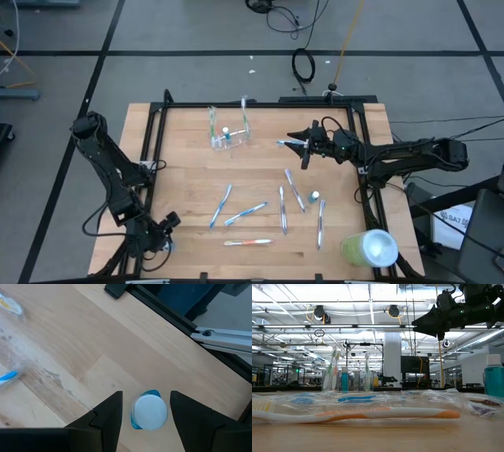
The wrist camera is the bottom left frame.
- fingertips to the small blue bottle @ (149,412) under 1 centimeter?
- No.
